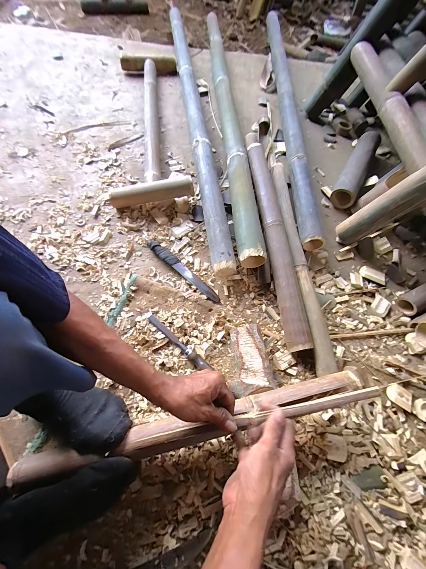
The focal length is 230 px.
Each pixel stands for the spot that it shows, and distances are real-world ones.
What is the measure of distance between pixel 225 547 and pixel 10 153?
1110 mm

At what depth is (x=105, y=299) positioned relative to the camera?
589mm

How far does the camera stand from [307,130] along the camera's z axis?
0.910 metres

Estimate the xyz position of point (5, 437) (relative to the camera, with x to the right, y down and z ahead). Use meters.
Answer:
(-0.412, 0.304, 0.458)

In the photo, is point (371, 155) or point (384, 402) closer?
point (384, 402)

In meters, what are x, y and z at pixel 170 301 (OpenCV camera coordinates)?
(-0.110, 0.045, 0.592)

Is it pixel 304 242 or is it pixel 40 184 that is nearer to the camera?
pixel 304 242

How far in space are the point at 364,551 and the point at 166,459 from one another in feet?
1.256

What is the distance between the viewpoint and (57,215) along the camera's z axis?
2.220 feet

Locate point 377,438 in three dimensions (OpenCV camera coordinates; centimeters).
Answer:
(34.2, 32.0, 48.1)

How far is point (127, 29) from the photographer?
151.5 centimetres

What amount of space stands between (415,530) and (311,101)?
1289mm

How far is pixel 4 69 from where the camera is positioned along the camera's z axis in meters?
0.957

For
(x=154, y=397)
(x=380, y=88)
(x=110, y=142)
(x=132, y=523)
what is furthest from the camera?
(x=110, y=142)

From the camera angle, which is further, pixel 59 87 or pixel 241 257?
pixel 59 87

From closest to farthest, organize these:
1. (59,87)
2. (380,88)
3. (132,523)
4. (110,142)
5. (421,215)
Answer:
(132,523) → (380,88) → (421,215) → (110,142) → (59,87)

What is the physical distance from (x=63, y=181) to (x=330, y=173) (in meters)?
0.894

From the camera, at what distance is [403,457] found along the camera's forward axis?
0.471 metres

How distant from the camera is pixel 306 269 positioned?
0.598 metres

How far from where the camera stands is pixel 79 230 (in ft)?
2.173

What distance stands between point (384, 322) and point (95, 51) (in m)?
1.533

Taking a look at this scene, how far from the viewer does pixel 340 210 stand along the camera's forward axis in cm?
75.3

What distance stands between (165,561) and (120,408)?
25.6 cm
